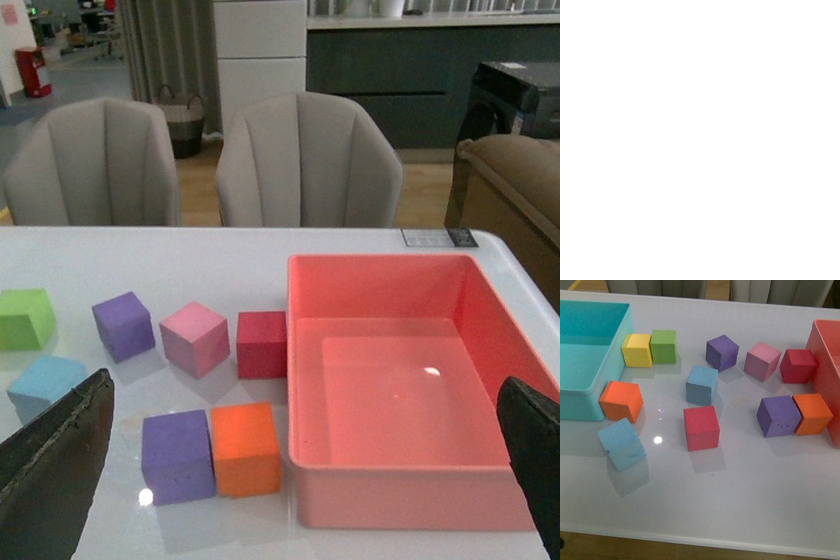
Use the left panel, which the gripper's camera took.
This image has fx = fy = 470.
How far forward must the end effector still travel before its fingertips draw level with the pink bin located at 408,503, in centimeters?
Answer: 17 centimetres
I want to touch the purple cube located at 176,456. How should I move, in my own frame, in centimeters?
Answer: left 9 centimetres; down 27 centimetres; forward 21 centimetres
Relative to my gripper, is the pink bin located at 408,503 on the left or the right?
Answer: right
